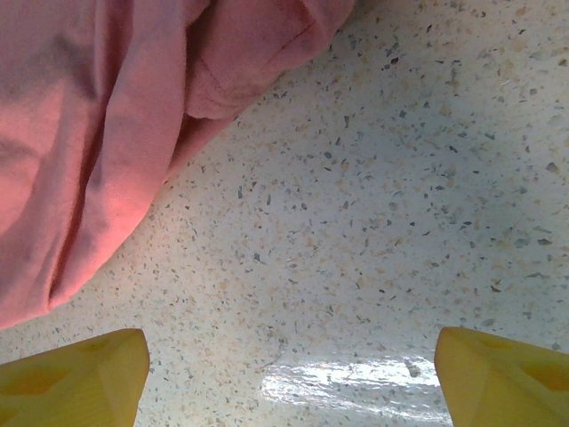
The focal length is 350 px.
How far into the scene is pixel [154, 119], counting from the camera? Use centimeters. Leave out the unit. 14.2
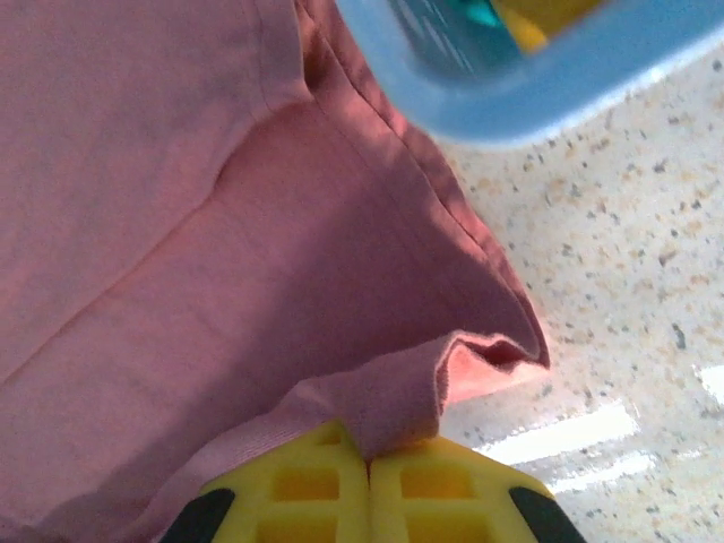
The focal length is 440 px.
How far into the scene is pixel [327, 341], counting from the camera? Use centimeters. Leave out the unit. 17.8
